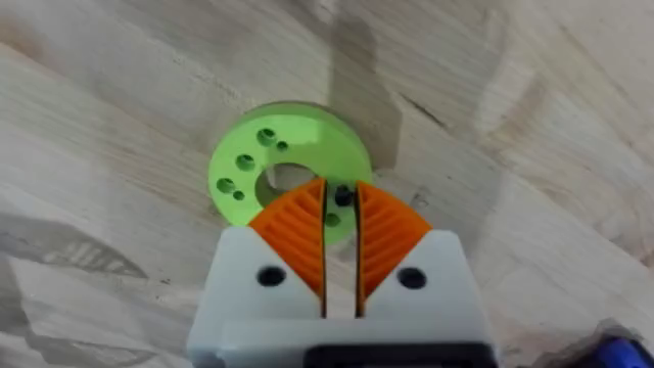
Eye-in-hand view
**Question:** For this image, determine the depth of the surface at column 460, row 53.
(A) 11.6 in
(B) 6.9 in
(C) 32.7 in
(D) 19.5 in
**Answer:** (B) 6.9 in

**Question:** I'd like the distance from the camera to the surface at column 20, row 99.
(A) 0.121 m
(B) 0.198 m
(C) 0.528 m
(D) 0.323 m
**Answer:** (B) 0.198 m

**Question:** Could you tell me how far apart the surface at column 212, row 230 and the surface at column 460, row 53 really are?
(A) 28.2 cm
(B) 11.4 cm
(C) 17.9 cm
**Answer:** (C) 17.9 cm

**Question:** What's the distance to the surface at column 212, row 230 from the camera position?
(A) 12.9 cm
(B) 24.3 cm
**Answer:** (B) 24.3 cm

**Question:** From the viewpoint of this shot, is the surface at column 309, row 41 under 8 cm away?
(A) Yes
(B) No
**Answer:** (B) No

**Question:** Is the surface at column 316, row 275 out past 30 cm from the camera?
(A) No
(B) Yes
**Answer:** (A) No

